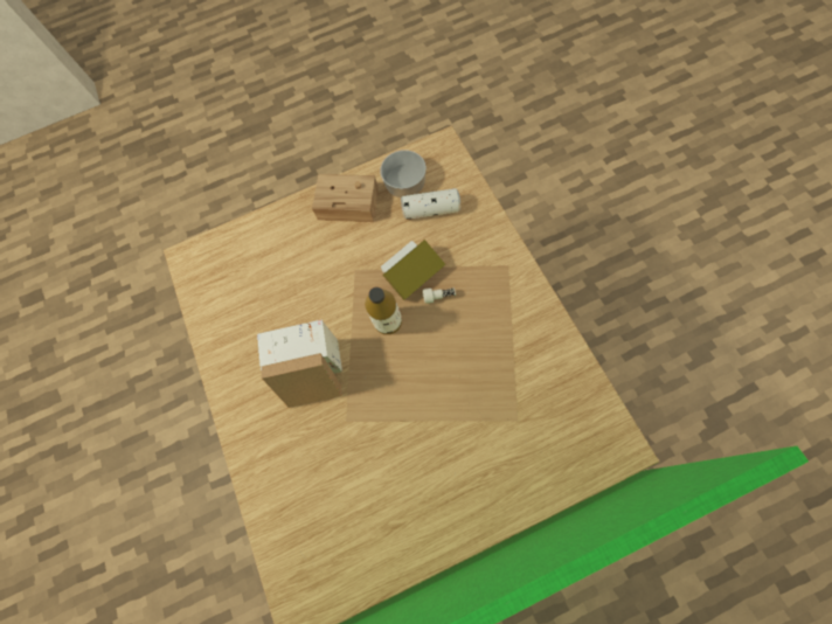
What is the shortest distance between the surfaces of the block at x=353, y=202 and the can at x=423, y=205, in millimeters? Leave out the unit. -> 65
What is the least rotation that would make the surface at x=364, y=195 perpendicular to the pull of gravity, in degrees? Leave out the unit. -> 1
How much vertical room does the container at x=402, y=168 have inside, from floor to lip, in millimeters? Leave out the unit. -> 43
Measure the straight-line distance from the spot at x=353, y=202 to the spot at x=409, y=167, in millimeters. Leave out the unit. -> 180
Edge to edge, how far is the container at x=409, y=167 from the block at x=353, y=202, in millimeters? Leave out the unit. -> 13
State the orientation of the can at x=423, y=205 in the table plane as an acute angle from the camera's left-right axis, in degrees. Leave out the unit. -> 7
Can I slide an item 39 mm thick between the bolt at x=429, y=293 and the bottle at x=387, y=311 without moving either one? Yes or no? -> yes
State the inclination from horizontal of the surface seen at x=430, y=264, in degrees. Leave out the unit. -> 24
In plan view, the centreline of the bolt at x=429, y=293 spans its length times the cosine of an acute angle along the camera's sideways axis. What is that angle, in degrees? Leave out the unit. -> 9
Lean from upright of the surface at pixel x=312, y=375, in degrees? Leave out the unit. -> 12
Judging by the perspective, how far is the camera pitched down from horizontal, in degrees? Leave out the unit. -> 69
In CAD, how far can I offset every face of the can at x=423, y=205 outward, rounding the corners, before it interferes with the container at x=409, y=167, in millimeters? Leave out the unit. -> 13
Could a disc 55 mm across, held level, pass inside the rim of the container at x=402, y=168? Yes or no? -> yes
